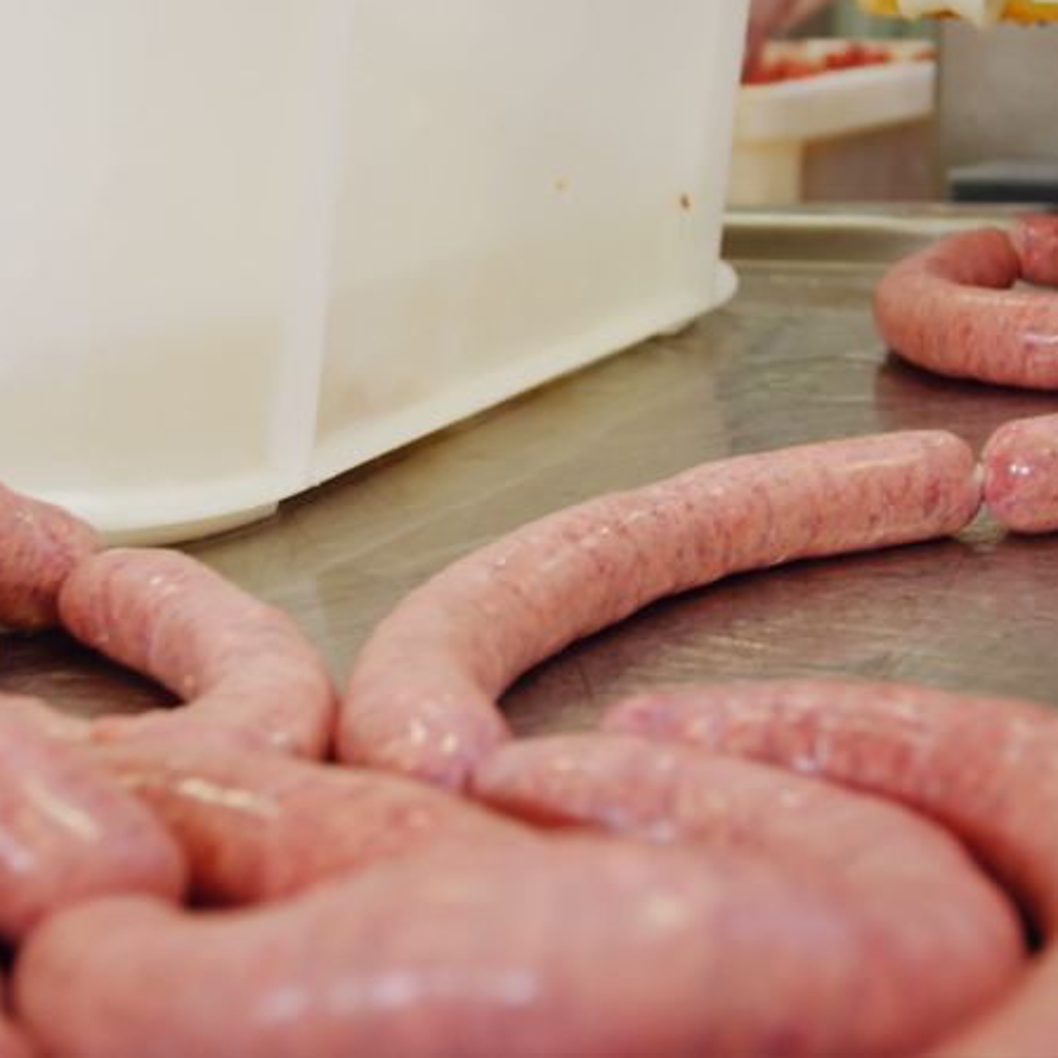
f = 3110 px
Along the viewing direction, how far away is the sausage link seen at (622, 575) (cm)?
71.8cm

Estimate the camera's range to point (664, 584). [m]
0.733m

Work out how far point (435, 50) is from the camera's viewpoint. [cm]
82.1cm

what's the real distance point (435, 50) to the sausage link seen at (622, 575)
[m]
0.175m

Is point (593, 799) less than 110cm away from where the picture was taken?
yes

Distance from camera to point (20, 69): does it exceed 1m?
no

